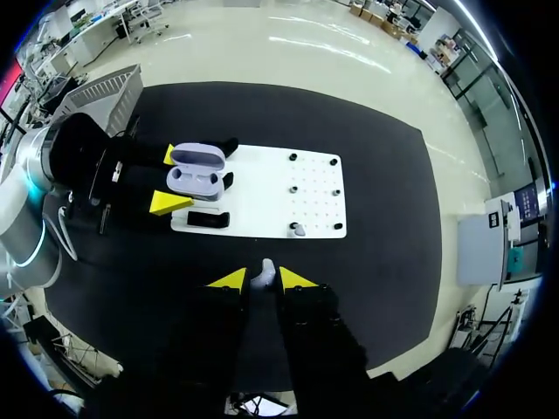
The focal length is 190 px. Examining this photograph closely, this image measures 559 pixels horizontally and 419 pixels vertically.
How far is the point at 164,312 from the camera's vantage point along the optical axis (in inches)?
9.18

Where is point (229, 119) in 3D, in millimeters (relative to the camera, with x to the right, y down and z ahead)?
(-78, -166, 330)

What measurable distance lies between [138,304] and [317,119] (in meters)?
0.508

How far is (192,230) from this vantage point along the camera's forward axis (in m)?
0.271

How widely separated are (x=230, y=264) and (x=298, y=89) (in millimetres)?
405

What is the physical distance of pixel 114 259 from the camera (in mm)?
237

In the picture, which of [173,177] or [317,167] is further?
[317,167]

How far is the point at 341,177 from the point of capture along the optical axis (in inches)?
12.95

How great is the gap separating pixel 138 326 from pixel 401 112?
835mm

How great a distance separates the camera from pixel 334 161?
1.087ft

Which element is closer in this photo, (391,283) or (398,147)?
(391,283)

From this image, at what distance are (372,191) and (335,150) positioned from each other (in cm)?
11.5

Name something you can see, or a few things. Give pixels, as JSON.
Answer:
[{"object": "white earbud", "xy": [265, 272]}]

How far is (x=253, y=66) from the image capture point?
33.6 centimetres

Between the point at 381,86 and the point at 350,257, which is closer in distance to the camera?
the point at 350,257

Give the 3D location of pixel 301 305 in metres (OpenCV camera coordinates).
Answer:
(0.015, 0.048, 0.077)

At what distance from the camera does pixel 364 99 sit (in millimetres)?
399

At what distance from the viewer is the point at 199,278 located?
10.18 inches
